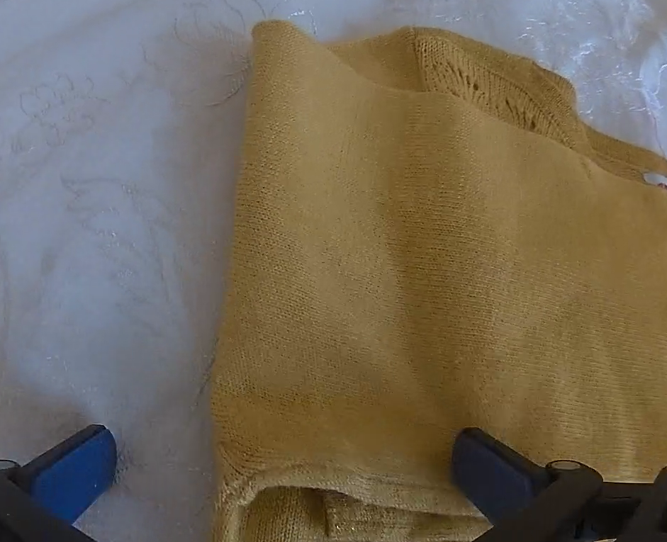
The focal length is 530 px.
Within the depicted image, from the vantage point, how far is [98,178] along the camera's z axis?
0.156 m

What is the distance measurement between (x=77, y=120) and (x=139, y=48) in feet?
0.134

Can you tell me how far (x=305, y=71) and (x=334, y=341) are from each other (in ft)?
0.321

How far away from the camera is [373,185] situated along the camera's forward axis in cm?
17.4

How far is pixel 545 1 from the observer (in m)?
0.252

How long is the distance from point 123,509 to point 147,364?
0.134 feet

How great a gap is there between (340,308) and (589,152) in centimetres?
13.0

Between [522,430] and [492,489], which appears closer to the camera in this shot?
[492,489]

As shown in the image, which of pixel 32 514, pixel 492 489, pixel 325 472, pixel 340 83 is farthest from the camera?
pixel 340 83

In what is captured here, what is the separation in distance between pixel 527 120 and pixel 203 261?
0.448ft

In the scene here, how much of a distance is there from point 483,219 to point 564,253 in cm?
3.4

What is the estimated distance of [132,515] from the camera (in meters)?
0.122

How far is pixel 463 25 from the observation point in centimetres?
22.1

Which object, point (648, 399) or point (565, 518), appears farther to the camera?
point (648, 399)

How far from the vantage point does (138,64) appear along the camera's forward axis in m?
0.179

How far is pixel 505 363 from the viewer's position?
0.157 m

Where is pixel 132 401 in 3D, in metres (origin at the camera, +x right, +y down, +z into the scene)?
(-0.054, 0.035, 0.134)

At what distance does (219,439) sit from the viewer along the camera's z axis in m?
0.134

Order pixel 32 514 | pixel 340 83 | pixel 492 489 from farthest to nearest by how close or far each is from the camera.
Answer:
pixel 340 83 > pixel 492 489 > pixel 32 514

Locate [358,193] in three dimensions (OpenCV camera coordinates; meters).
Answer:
(0.008, -0.025, 0.172)

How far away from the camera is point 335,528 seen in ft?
0.435

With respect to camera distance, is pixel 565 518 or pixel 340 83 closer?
pixel 565 518

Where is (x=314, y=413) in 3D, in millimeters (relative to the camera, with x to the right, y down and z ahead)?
(-5, 39, 143)
